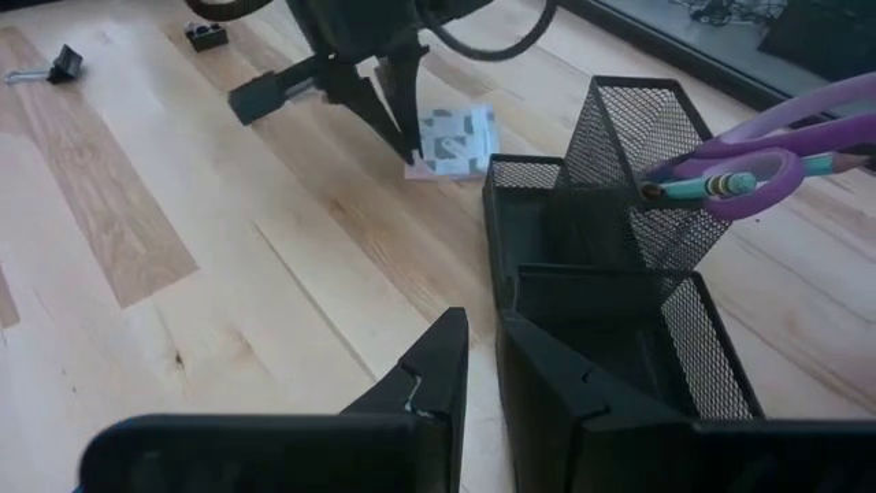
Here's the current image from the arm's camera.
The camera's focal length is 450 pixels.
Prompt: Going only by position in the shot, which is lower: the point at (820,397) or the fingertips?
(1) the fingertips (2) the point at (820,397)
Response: (2) the point at (820,397)

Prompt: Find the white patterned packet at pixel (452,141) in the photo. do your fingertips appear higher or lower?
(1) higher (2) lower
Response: (2) lower

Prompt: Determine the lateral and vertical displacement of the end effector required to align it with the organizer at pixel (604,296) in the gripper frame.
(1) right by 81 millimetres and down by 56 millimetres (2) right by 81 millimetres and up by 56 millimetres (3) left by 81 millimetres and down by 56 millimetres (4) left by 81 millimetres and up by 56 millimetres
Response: (1) right by 81 millimetres and down by 56 millimetres

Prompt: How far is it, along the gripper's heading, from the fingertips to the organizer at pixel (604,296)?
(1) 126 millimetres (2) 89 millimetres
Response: (1) 126 millimetres

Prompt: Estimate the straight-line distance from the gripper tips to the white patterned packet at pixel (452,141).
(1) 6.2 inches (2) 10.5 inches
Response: (2) 10.5 inches

